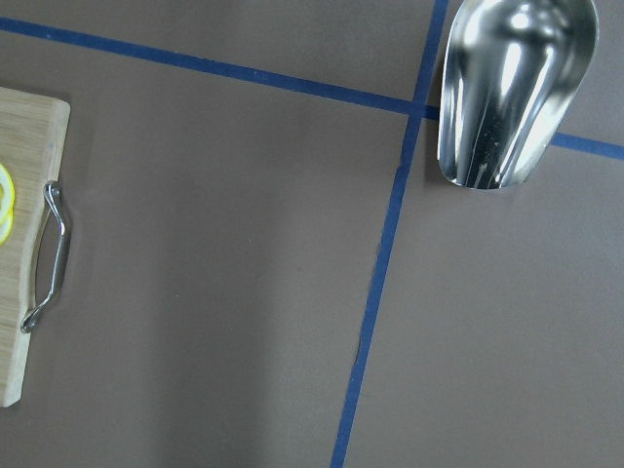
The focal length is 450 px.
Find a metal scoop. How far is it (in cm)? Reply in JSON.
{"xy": [519, 54], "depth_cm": 32.2}
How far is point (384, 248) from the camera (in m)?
0.35
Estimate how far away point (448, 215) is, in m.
0.35
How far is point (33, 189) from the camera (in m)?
0.34
